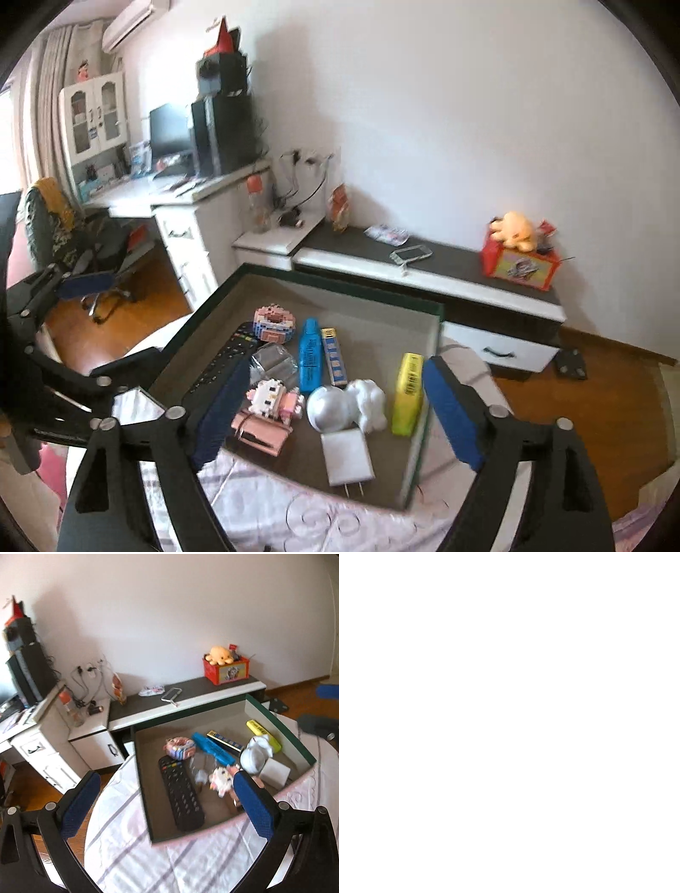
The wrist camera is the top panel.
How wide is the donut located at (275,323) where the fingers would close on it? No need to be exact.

Something like 0.05 m.

